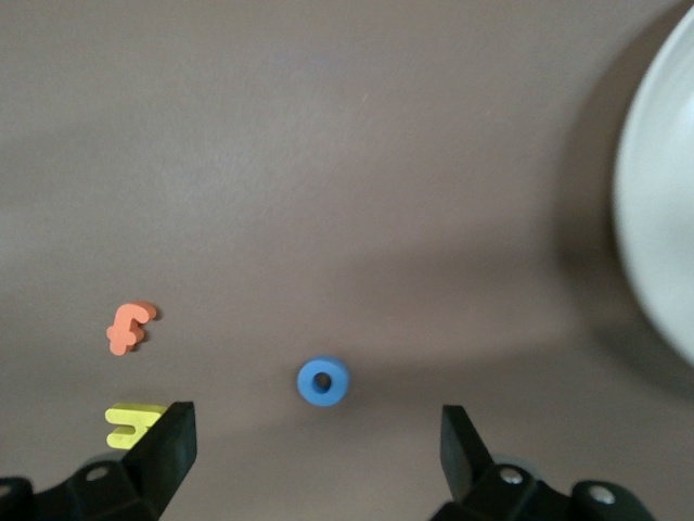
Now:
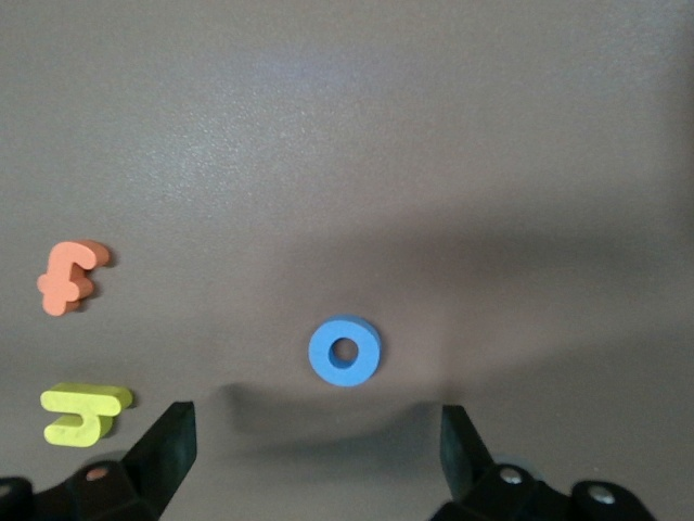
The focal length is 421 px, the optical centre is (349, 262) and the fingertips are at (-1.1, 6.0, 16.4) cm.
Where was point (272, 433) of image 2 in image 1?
[271, 442]
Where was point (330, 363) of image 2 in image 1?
[312, 390]
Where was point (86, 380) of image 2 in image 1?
[137, 401]
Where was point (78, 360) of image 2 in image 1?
[132, 387]
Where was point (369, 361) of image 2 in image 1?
[340, 387]
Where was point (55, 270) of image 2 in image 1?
[119, 323]
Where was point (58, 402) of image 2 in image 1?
[117, 416]
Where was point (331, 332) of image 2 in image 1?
[313, 369]
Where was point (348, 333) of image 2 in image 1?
[325, 369]
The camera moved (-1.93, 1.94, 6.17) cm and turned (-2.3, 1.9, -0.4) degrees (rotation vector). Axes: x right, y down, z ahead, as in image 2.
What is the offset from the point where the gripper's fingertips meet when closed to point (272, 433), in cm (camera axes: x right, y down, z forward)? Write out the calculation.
Match in image 1: (271, 442)
Lens distortion: small, but the shift is too small to rely on once the turn is undone
Depth by eye ≈ 16.4 cm
Right of the camera = (x − centre x) × depth / focal length = (272 − 349) × 16.4 / 421 = -3.0 cm
Down from the camera = (y − centre y) × depth / focal length = (433 − 262) × 16.4 / 421 = 6.7 cm
From the fingertips = (right, down, depth) − fingertips = (-3.0, 6.7, 16.4) − (-1.1, 6.0, 16.4) = (-1.9, 0.7, 0.0) cm
Is that point where the fingertips would close? yes
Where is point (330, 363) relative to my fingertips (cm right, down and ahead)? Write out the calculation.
Match in image 1: (312, 390)
Lens distortion: small
Corrected for the turn = (312, 390) rotated by (2.3, -1.9, 0.4) degrees = (298, 372)
Disparity in x = 298 − 330 = -32 px
Pixels from centre = 298 − 349 = -51 px
Depth = (focal length × move right − pixels from centre × move ahead) / disparity = (421 × (-1.93) − (-51) × 6.17) / (-32) = (-812.53 − (-314.67)) / (-32) = -497.86 / (-32) = 15.6 cm
Right of the camera = (x − centre x) × depth / focal length = (330 − 349) × 15.6 / 421 = -0.7 cm
Down from the camera = (y − centre y) × depth / focal length = (363 − 262) × 15.6 / 421 = 3.7 cm
From the fingertips = (right, down, depth) − fingertips = (-0.7, 3.7, 15.6) − (-1.1, 6.0, 16.4) = (0.4, -2.3, -0.8) cm
Is that point where the fingertips would close? no
